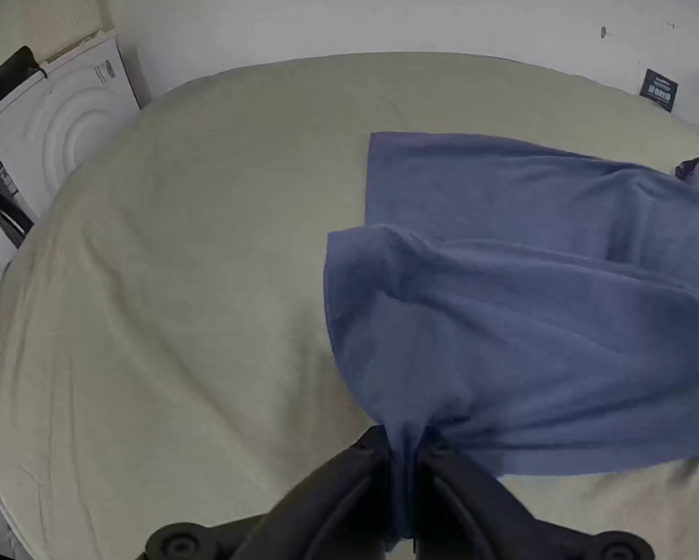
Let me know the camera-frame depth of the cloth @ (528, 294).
16.3 centimetres or so.
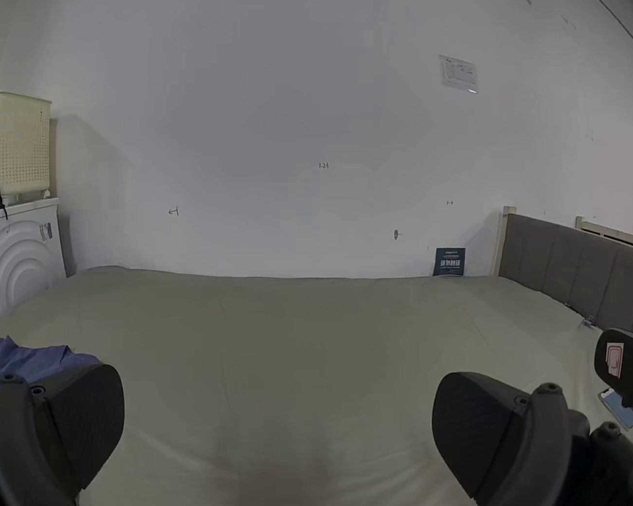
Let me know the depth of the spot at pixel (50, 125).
85.7 centimetres or so.
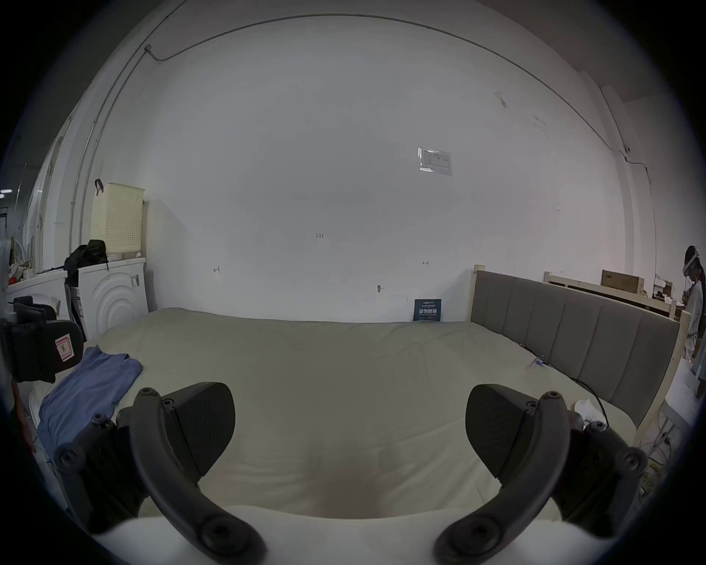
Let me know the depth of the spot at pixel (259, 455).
28.1 centimetres or so.
